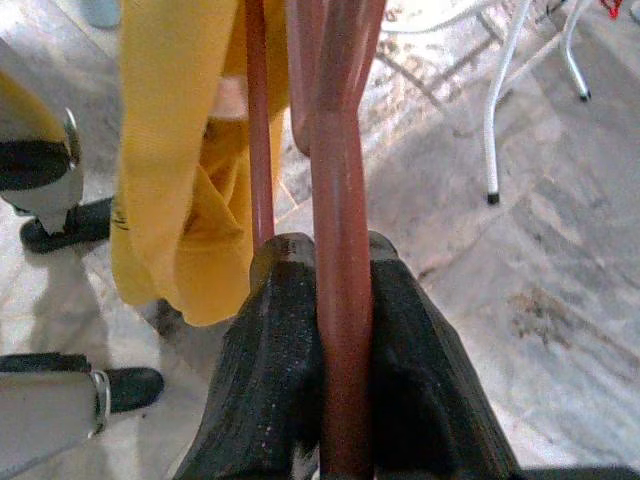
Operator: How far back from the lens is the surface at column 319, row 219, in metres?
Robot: 0.064 metres
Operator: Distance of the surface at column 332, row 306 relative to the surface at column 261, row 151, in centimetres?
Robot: 9.5 centimetres
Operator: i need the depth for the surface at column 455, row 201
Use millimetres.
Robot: 965 millimetres
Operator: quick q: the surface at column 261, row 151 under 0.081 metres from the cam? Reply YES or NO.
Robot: NO
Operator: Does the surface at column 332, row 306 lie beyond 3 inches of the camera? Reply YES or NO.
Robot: NO
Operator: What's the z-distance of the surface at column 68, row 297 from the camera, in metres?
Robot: 0.684 metres
